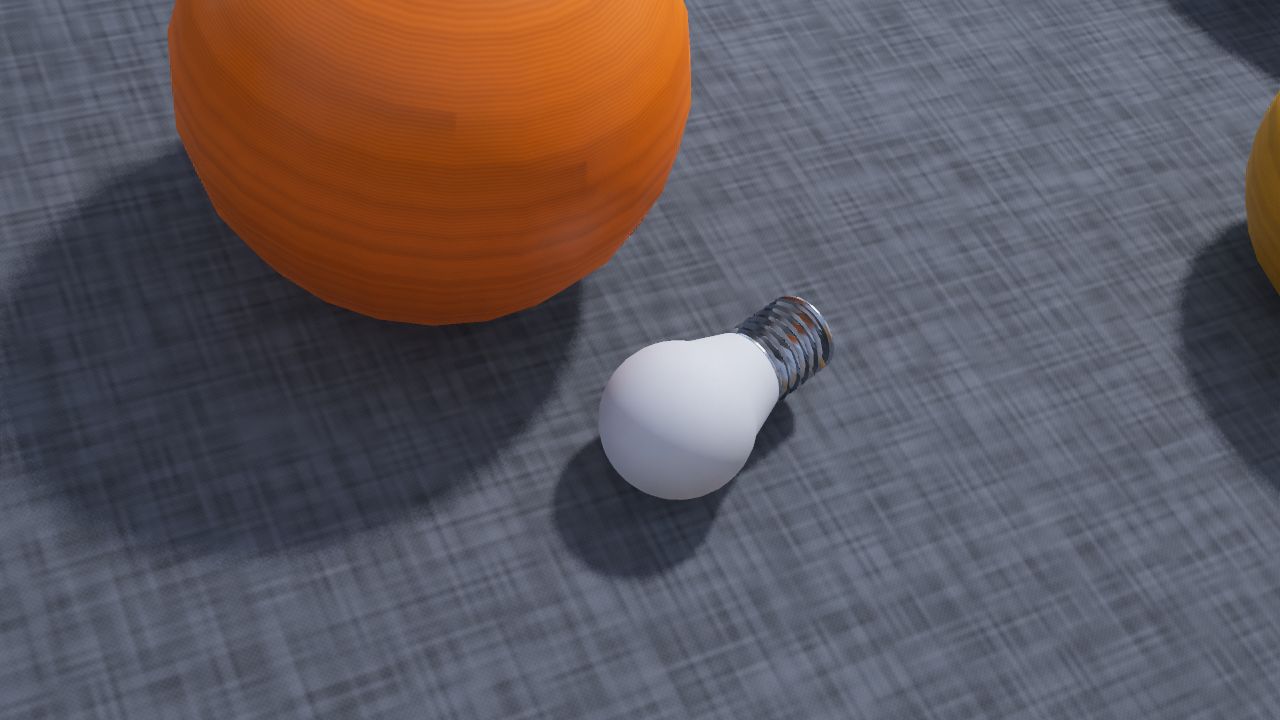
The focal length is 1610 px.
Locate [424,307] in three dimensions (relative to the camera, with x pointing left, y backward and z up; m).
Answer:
(0.032, -0.235, 0.008)

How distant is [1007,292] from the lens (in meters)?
0.29

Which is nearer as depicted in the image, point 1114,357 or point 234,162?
point 234,162

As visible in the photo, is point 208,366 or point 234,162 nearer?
point 234,162

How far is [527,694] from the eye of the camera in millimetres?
227

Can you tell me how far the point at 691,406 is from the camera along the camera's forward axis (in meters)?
0.23

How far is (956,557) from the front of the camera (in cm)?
25.4

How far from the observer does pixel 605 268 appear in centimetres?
27.8

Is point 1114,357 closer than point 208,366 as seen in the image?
No

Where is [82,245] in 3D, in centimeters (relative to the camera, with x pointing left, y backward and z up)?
(9.1, -26.2, 1.9)

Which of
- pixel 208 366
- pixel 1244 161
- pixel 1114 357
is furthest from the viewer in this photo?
pixel 1244 161

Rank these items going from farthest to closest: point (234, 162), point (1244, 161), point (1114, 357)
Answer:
point (1244, 161), point (1114, 357), point (234, 162)

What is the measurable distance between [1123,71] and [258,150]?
19.6cm

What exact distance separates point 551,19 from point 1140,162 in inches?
6.04

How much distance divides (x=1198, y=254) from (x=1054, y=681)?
0.10m

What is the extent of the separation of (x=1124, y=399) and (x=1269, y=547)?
1.35 inches

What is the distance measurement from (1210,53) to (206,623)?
243mm

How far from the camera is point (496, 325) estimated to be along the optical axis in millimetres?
266

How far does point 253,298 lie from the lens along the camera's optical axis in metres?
0.26

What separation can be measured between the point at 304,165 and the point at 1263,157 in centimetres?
16.7

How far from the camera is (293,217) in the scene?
0.730 ft

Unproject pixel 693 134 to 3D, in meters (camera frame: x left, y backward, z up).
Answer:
(-0.010, -0.302, 0.042)

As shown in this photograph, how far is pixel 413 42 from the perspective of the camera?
0.687 ft
